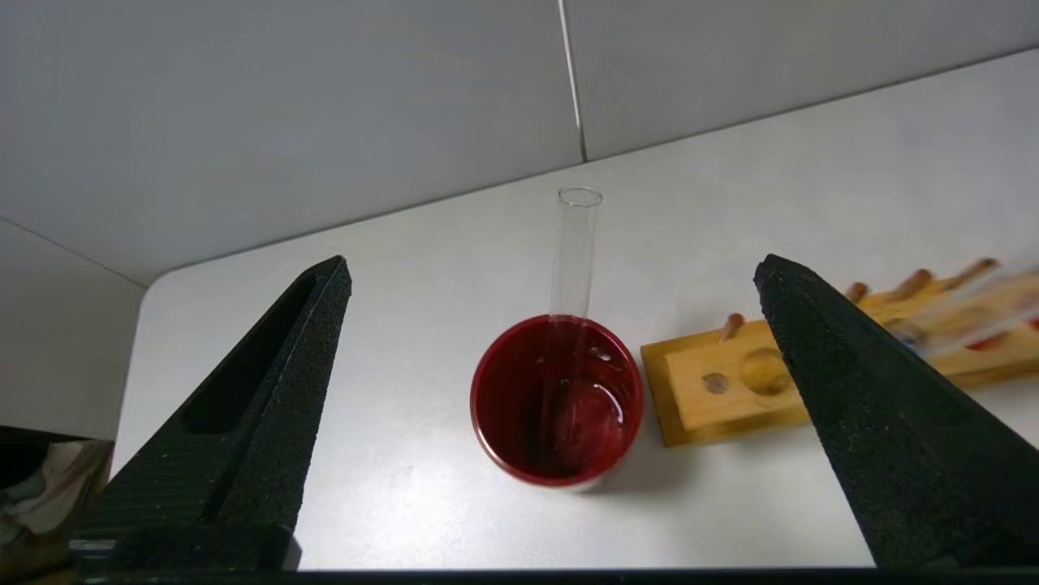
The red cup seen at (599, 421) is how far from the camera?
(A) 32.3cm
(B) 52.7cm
(A) 32.3cm

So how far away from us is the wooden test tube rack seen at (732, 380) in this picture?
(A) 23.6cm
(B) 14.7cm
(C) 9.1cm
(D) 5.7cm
(A) 23.6cm

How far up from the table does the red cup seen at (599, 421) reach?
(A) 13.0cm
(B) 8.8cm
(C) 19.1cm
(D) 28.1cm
(B) 8.8cm

